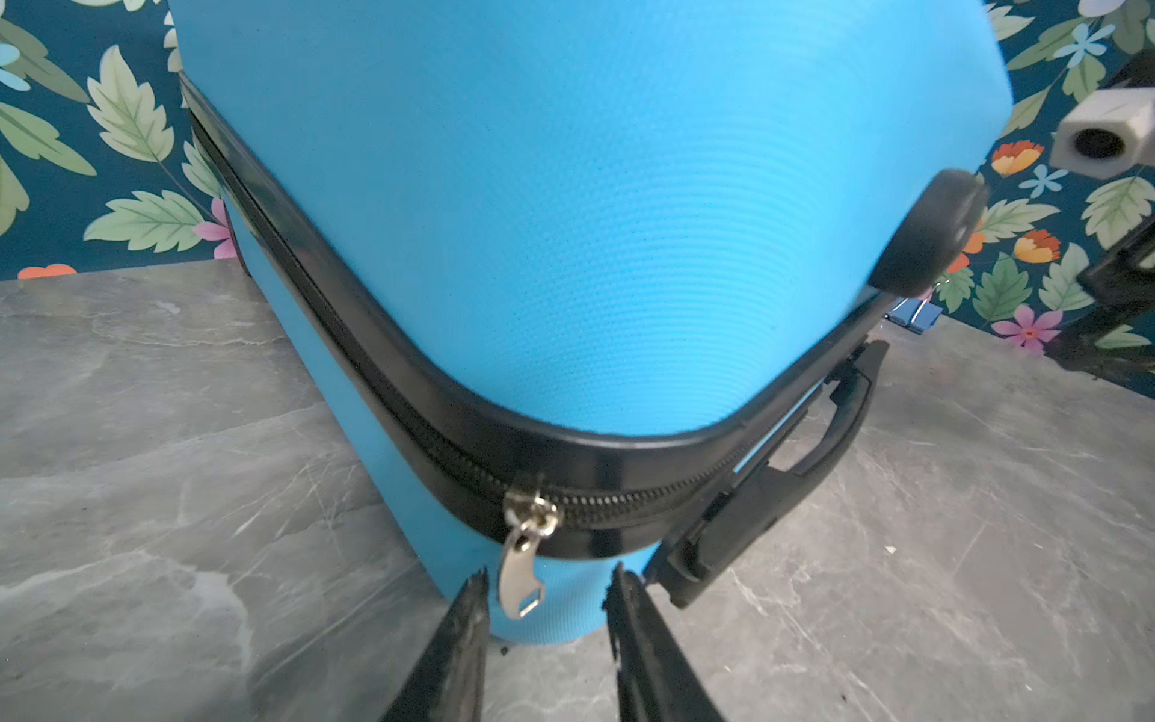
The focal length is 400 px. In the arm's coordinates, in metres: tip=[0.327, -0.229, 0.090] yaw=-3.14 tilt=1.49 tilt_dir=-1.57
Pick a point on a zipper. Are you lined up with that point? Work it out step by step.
Zipper: at (624, 500)
Spot straight below the gripper: (551, 598)
Gap right in the picture ≈ 0.015 m
Gap up in the picture ≈ 0.009 m
Picture right, in the arm's axes = (cos(yaw), sin(yaw)) = (cos(-3.14), sin(-3.14)) = (-1.000, -0.002)
Picture up, in the arm's axes = (-sin(yaw), cos(yaw)) = (0.002, -1.000)
Move = gap right * picture right + gap up * picture up = 0.015 * (-1.000, -0.002) + 0.009 * (0.002, -1.000) = (-0.015, -0.009) m
New position = tip + move = (0.327, -0.229) + (-0.015, -0.009) = (0.312, -0.238) m
Length of the move = sqrt((-0.015)^2 + (-0.009)^2) = 0.017 m
Lined up (within 0.02 m)? 0.017 < 0.02, so yes
